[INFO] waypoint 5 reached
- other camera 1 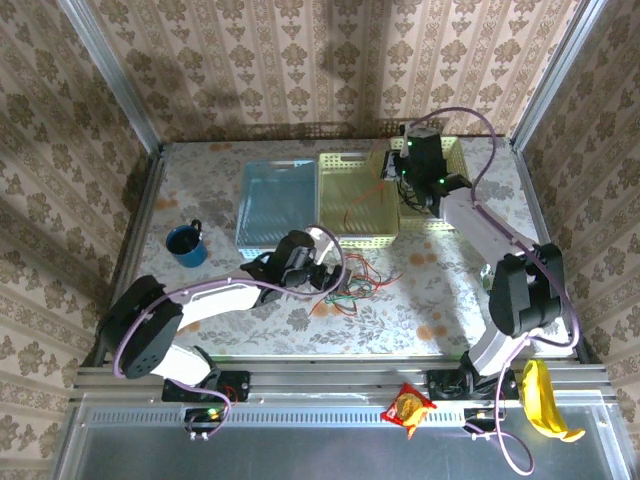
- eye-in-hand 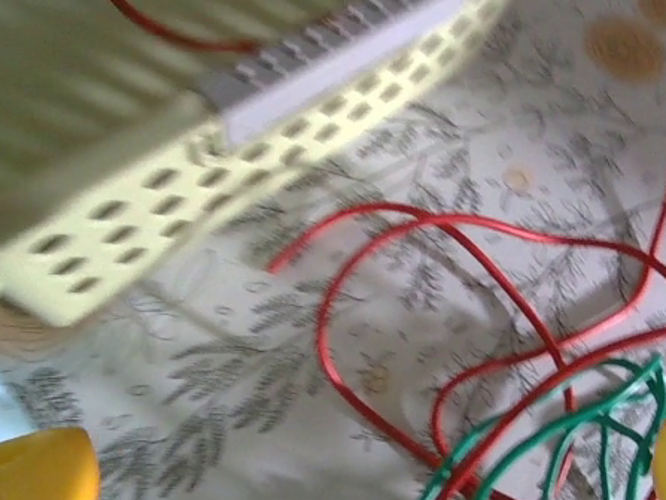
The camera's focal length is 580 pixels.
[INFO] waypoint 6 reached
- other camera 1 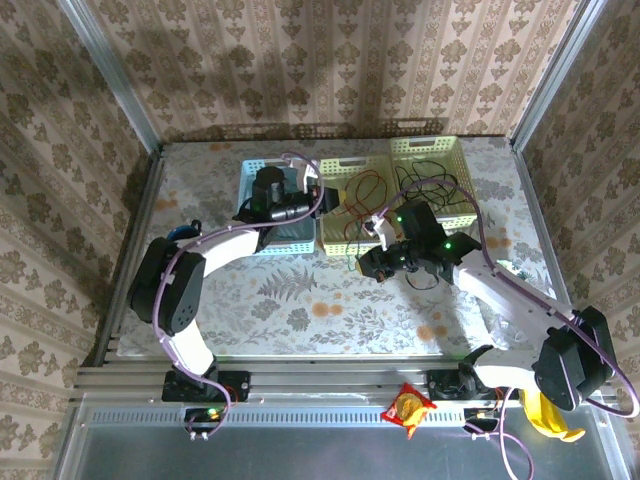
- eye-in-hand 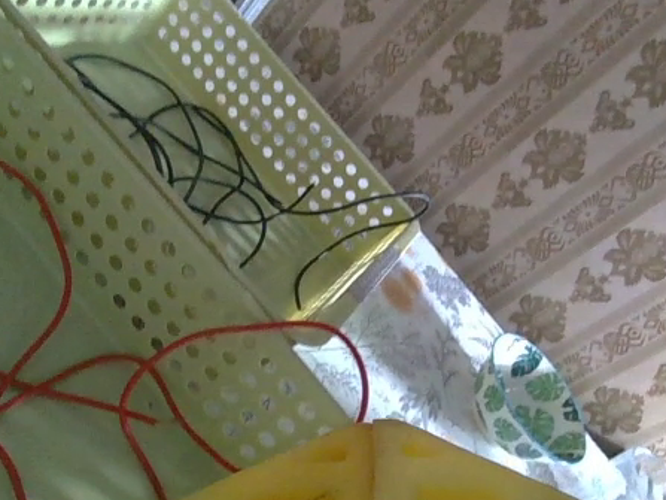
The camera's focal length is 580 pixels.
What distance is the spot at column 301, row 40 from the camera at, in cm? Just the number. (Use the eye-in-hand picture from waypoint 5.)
13.1
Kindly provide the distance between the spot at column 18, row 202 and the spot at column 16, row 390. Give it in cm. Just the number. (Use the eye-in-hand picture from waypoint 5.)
9.0
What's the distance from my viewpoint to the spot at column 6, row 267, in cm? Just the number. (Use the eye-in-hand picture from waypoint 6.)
29.9
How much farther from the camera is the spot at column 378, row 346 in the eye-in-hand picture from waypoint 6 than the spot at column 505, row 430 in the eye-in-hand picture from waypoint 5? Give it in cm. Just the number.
30.2
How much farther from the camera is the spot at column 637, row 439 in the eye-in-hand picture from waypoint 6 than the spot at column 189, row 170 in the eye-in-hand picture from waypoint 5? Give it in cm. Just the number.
51.7
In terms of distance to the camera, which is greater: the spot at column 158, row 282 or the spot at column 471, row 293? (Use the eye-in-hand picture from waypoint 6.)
spot at column 471, row 293
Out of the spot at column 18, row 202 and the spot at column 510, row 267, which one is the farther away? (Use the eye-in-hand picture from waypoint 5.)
spot at column 510, row 267
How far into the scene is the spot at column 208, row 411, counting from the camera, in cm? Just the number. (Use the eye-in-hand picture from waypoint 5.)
17.8
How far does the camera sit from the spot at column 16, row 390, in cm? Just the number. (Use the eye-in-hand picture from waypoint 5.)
17.5
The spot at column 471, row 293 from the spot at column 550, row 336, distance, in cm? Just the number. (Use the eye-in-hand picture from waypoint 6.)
10.6
